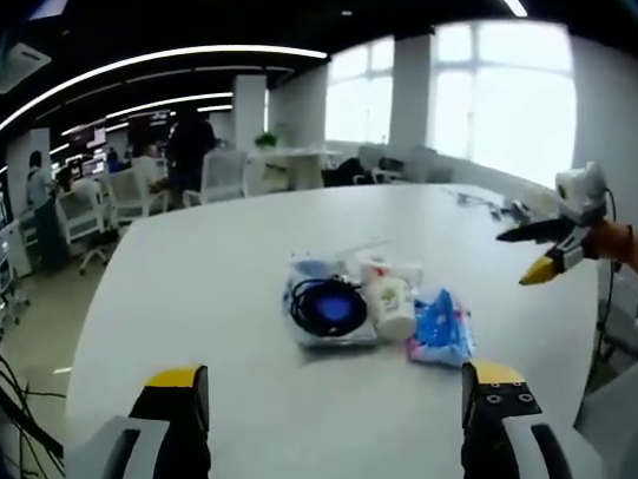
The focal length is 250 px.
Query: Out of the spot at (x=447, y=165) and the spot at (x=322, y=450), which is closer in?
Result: spot at (x=322, y=450)
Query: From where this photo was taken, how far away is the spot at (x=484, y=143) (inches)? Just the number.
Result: 81.6
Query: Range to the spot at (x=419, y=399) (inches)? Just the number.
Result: 9.0
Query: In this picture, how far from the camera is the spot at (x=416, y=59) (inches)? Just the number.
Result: 95.4
